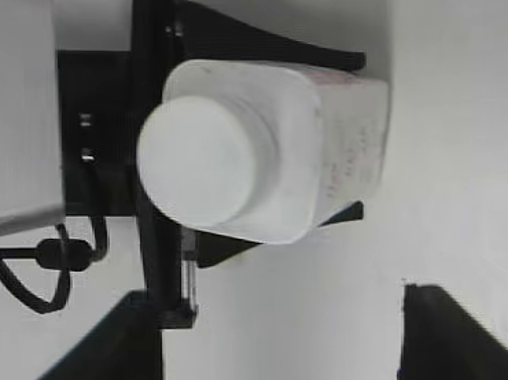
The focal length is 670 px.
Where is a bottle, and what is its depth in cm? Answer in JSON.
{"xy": [256, 150], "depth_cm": 18.9}
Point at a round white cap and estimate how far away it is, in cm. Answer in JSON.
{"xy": [201, 161], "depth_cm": 19.4}
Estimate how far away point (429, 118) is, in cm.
28.9
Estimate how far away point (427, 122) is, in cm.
29.0
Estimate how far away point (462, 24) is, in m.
0.275
